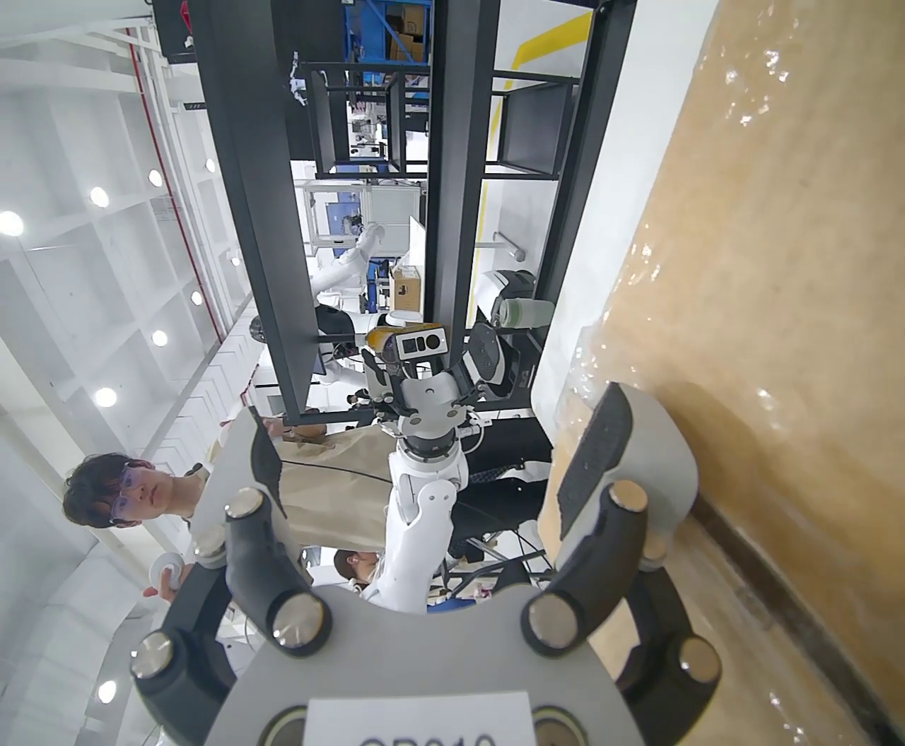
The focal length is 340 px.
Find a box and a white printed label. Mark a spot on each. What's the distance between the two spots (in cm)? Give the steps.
Box: pixel (404, 280), depth ≈ 167.4 cm
White printed label: pixel (469, 718), depth ≈ 4.4 cm
Difference in the image plane ≈ 54.0 cm
Depth difference = 167.4 - 4.4 = 163.0 cm
Distance = √(difference in the image plane² + depth difference²) = √(54.0² + 163.0²) = 171.7 cm
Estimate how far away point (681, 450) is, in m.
0.076
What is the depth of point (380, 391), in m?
0.324
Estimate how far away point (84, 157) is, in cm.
309.0
